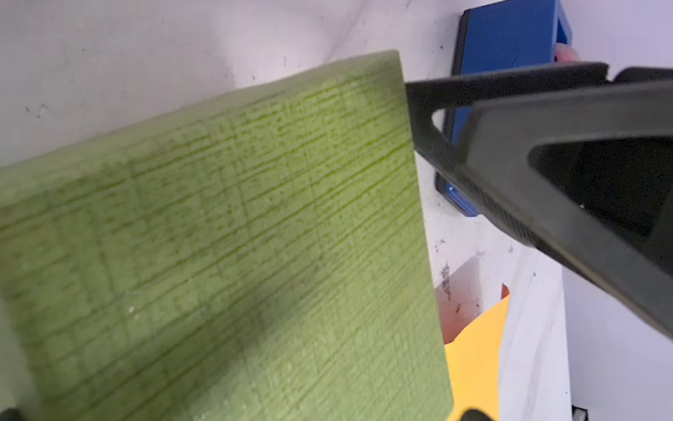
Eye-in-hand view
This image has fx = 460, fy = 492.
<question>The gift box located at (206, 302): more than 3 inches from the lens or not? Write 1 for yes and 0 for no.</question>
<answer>1</answer>
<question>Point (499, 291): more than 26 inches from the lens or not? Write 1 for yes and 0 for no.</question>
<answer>0</answer>
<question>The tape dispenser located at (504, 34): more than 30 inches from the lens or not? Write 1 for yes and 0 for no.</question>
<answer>0</answer>
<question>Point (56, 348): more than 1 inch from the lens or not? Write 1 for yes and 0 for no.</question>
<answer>1</answer>
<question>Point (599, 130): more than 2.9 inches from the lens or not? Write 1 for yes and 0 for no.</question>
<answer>1</answer>
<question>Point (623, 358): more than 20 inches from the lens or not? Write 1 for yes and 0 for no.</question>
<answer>1</answer>
